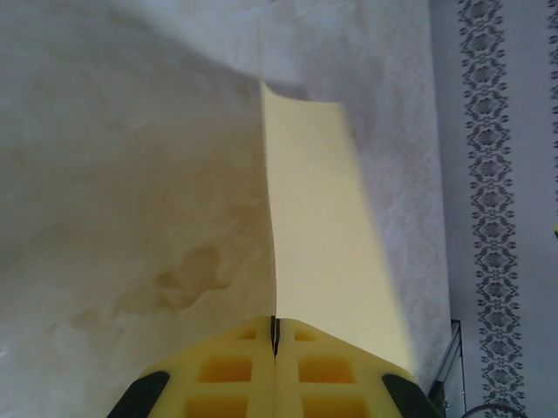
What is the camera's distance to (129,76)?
0.473ft

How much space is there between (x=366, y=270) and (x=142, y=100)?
0.855 ft

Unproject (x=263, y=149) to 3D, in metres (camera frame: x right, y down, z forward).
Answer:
(-0.006, -0.039, 0.215)

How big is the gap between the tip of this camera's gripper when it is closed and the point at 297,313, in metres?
0.15

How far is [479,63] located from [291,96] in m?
0.59

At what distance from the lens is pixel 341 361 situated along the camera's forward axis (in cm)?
7.0

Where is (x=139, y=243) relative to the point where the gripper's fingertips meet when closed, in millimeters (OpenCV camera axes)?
(-57, -21, 51)

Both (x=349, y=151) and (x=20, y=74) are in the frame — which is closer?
(x=20, y=74)

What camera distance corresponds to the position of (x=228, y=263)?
7.33 inches

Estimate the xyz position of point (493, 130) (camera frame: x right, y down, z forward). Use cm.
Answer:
(41.8, -15.5, 64.2)

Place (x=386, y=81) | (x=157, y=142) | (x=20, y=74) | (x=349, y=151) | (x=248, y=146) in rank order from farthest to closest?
(x=386, y=81), (x=349, y=151), (x=248, y=146), (x=157, y=142), (x=20, y=74)

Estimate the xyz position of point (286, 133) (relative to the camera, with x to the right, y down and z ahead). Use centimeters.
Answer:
(0.9, -5.4, 23.5)

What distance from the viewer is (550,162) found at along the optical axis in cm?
59.8

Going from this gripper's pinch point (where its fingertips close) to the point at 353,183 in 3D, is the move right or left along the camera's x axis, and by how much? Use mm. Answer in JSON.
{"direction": "right", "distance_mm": 74}

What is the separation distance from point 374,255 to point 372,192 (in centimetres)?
6.6

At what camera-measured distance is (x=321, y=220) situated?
0.27 m

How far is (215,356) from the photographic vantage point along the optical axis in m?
0.07

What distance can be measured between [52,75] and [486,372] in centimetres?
85.5

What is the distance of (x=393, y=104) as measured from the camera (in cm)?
42.4

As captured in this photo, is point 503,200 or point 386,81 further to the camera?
point 503,200

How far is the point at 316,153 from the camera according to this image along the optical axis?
267 millimetres

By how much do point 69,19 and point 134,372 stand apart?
0.14 meters

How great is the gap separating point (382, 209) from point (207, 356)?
337mm

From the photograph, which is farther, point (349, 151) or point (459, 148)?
point (459, 148)

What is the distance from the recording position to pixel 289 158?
0.24 meters

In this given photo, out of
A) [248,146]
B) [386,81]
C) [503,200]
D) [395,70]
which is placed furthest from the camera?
[503,200]

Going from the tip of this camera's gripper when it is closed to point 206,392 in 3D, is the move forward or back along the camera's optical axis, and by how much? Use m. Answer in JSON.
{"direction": "back", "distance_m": 0.035}
